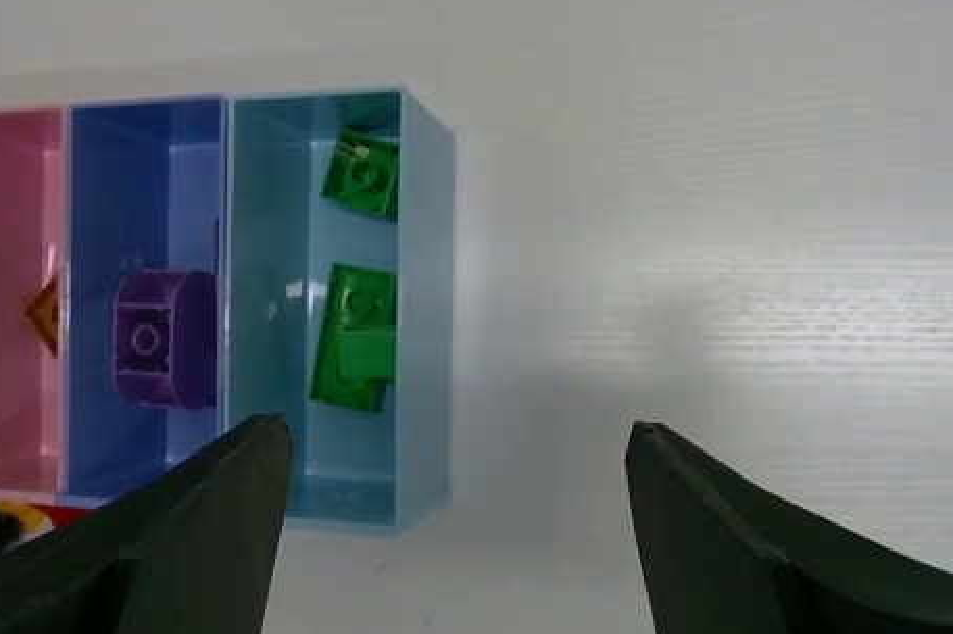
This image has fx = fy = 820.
the light blue end bin seen at x=372, y=470 forward separation from the jaw tips along the gripper's axis:
11 centimetres
the light blue end bin seen at x=372, y=470 offset left or right of the gripper:
left by 4 centimetres
